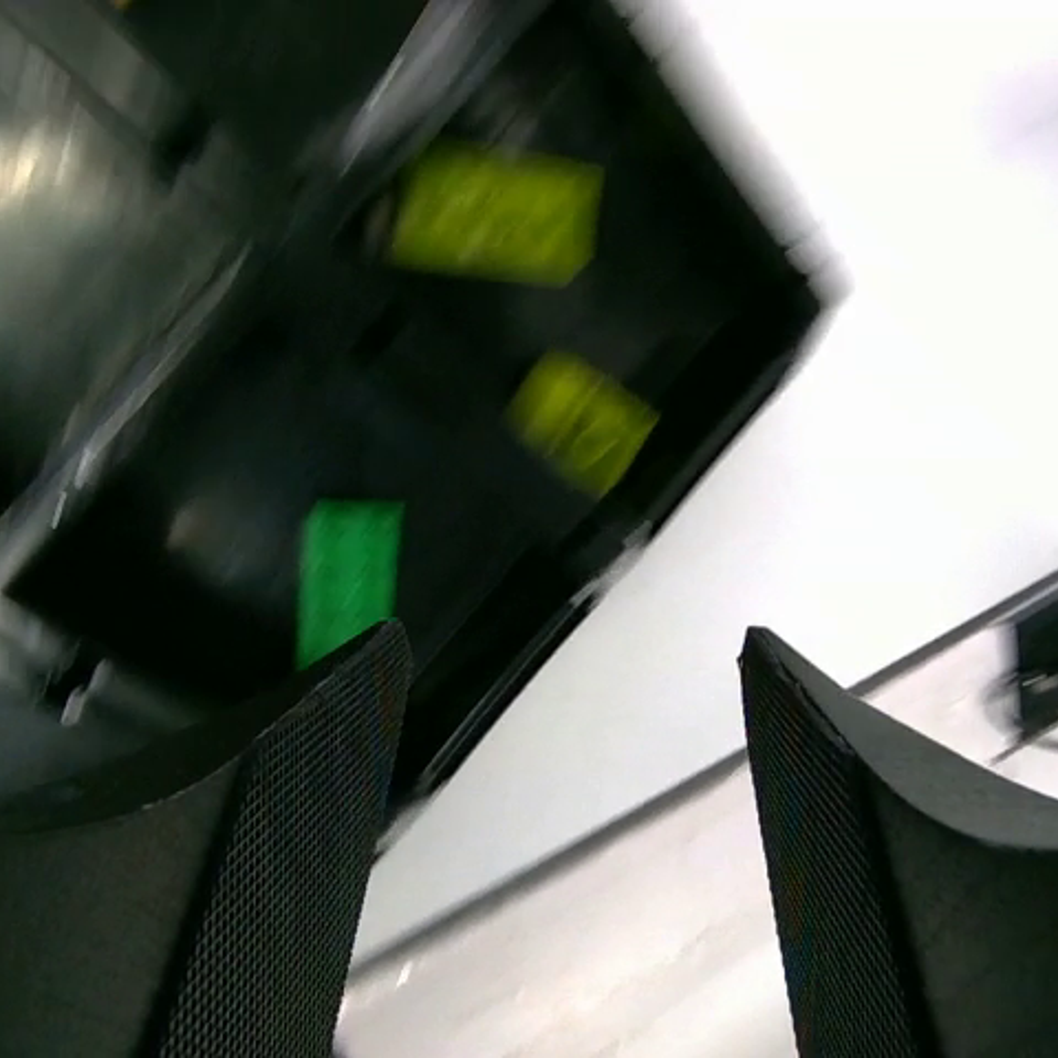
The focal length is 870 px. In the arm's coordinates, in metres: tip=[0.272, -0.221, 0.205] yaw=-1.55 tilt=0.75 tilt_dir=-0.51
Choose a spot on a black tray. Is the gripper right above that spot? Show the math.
Black tray: pixel (139, 391)
Spot straight below the gripper: (371, 465)
Offset right in the image ≈ -0.069 m
Offset up in the image ≈ 0.035 m
Image right, in the arm's axes = (cos(yaw), sin(yaw)) = (cos(-1.55), sin(-1.55)) = (0.021, -1.000)
Image up, in the arm's axes = (-sin(yaw), cos(yaw)) = (1.000, 0.021)
Move = offset right · image right + offset up · image up = -0.069 · (0.021, -1.000) + 0.035 · (1.000, 0.021) = (0.034, 0.070) m
Goal = tip + move = (0.272, -0.221) + (0.034, 0.070) = (0.306, -0.151) m
Distance to move = √(0.034² + 0.070²) = 0.078 m
Lined up (within 0.02 m)? 0.078 ≥ 0.02, so no
